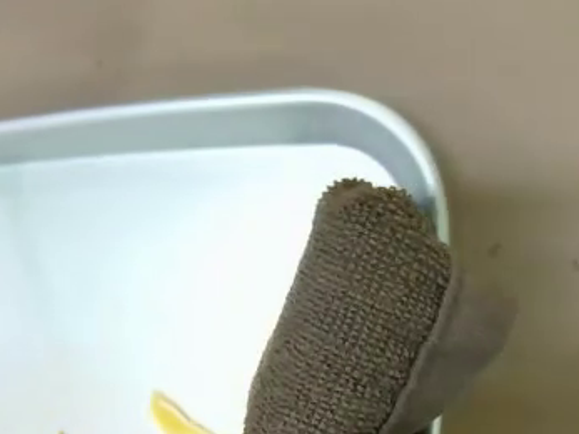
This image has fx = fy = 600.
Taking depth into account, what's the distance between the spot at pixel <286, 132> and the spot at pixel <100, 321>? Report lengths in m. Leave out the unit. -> 0.12
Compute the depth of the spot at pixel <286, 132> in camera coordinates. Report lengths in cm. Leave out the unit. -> 24
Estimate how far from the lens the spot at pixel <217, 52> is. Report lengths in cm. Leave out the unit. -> 26
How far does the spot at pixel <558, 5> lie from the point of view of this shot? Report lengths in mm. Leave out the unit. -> 225
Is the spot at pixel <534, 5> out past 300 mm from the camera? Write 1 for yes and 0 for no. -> 0
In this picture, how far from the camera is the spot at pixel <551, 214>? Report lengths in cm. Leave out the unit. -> 22
